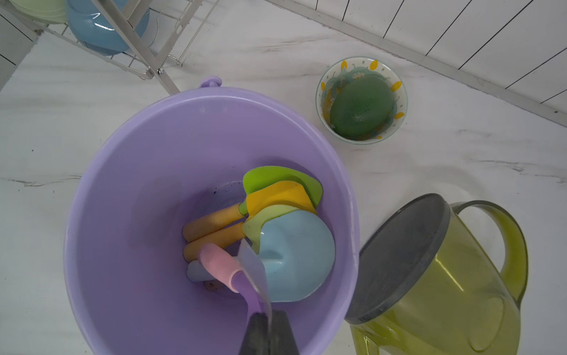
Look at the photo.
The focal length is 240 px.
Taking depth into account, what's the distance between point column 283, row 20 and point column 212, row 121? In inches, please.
Roughly 11.9 in.
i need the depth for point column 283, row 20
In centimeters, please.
The camera is 42.0 cm from point column 283, row 20.
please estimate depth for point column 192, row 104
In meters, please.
Point column 192, row 104 sits about 0.185 m away.
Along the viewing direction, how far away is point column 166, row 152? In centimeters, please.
Approximately 21.3 cm.
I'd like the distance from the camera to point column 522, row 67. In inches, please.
14.9 in from the camera.
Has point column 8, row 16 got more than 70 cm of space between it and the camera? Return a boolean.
false
